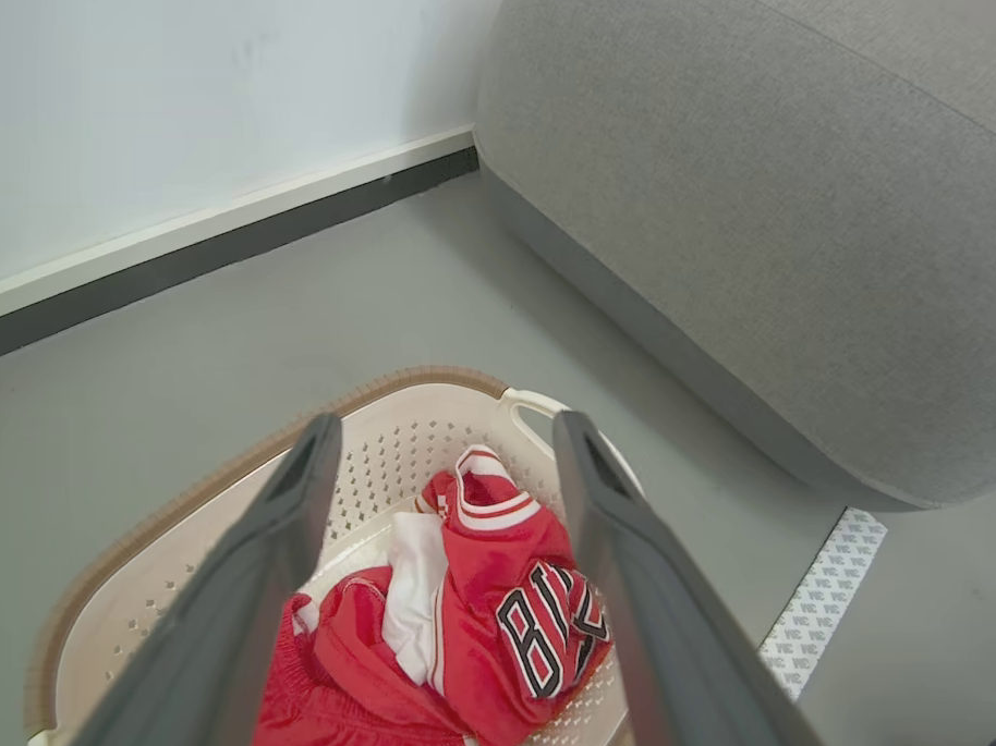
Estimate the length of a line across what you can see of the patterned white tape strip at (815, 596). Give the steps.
True size ≈ 4.5 cm
Edge pixels: (797, 587), (845, 613)
Size in the image = √((845 - 797)² + (613 - 587)²) = 55 px
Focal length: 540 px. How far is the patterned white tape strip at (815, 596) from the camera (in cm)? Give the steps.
Depth = focal length · true size / size in the image = 540 · 4.5 / 55 = 44.2 cm
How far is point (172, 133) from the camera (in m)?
0.446
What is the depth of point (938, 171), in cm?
29.3
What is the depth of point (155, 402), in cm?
46.5
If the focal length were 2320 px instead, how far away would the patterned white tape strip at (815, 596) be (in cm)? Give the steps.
Depth = focal length · true size / size in the image = 2320 · 4.5 / 55 = 189.8 cm
